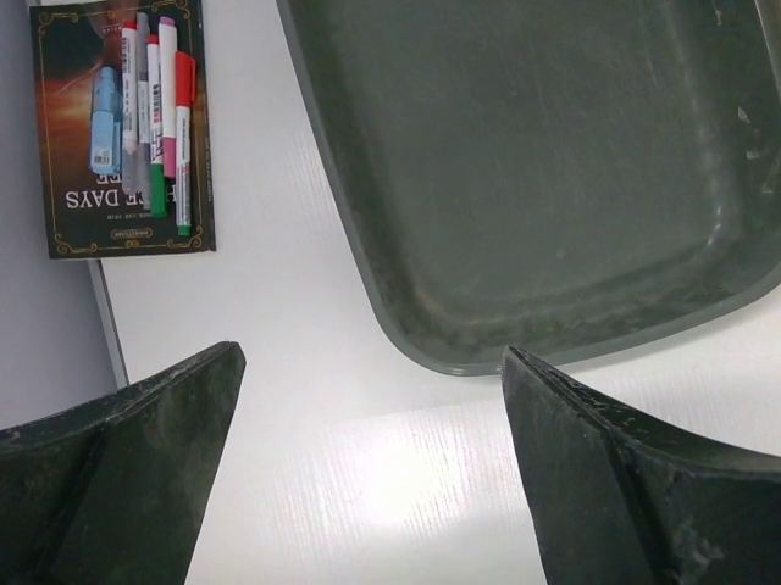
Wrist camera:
Determine the left-right offset of the tray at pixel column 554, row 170 from the fingertips.
1) right: 11.2 cm
2) left: 11.2 cm
1)

Determine the left-right offset of the dark book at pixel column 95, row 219 from the fingertips.
1) right: 25.3 cm
2) left: 25.3 cm
2)

